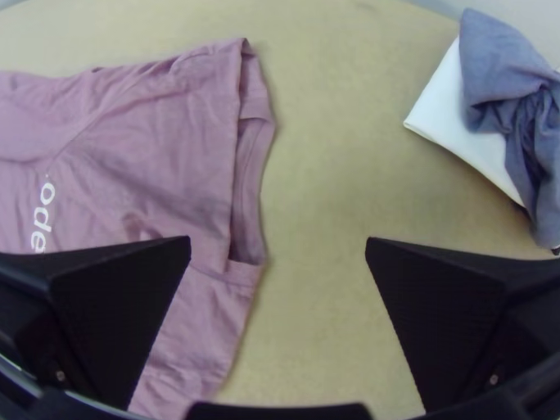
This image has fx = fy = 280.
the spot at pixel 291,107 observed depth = 9.2 in
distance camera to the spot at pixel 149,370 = 7.2 in
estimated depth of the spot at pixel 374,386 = 7.9 in
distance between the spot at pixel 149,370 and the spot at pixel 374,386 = 7.3 in
